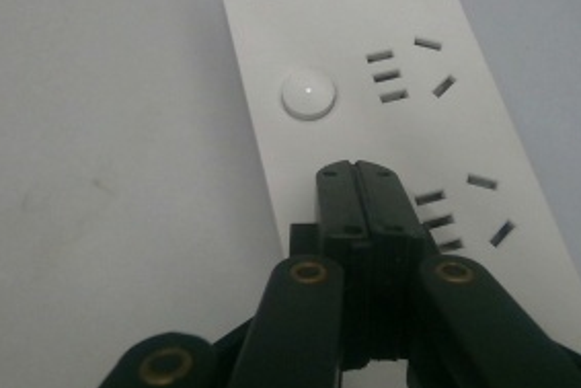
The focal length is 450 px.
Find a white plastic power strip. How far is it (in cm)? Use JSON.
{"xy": [368, 83], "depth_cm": 12.0}
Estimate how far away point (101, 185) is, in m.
0.145
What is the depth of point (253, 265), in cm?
13.8
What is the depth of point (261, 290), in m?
0.135
